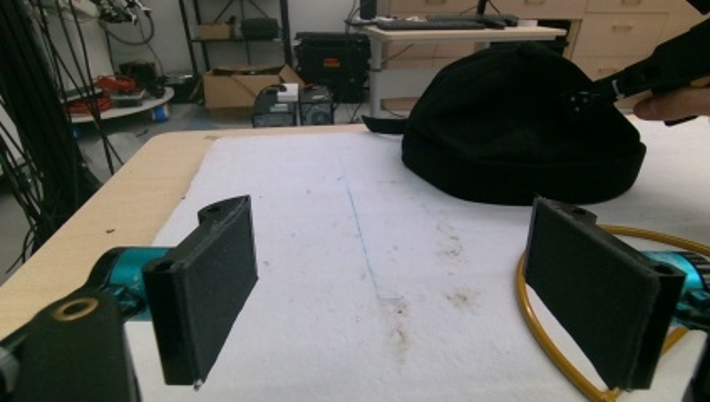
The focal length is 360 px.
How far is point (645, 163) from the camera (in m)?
0.353
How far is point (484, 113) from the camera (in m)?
0.293
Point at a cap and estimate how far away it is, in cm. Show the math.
Pixel: (521, 126)
Opposite edges: (406, 124), (632, 124)
Apparent size = 632 - 406 = 226 px
True size ≈ 18.1 cm
Distance = focal length × true size / apparent size = 360 × 18.1 / 226 = 28.8 cm
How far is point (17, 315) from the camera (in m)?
0.216
